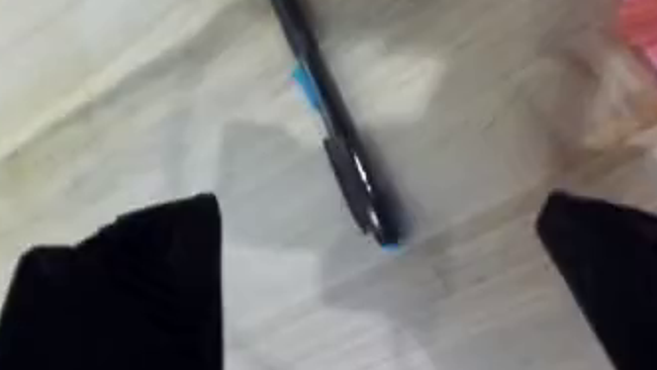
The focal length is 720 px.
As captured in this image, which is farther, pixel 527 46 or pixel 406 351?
pixel 406 351

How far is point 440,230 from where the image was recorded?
33.1 centimetres

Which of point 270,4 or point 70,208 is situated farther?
point 70,208

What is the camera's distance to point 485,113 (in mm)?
321

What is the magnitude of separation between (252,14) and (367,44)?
0.054 metres

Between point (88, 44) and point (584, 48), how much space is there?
223mm

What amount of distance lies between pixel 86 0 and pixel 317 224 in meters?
0.156

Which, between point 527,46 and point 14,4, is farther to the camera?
point 14,4

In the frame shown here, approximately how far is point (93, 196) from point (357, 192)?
0.436ft

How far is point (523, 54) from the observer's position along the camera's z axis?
1.037 feet

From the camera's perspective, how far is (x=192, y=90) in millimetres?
337

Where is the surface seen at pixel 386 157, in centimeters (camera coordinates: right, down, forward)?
(2.5, -1.3, 32.9)

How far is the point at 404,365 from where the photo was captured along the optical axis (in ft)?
1.122

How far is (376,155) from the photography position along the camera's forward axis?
330mm

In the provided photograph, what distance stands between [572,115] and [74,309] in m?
0.240

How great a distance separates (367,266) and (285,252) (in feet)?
0.124

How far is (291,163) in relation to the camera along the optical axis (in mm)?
335

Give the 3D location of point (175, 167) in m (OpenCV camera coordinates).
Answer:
(-0.075, -0.009, 0.343)

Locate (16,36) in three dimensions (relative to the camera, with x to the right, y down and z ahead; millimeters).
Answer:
(-158, -75, 345)

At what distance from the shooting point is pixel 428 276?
1.098ft

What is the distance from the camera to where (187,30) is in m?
0.333
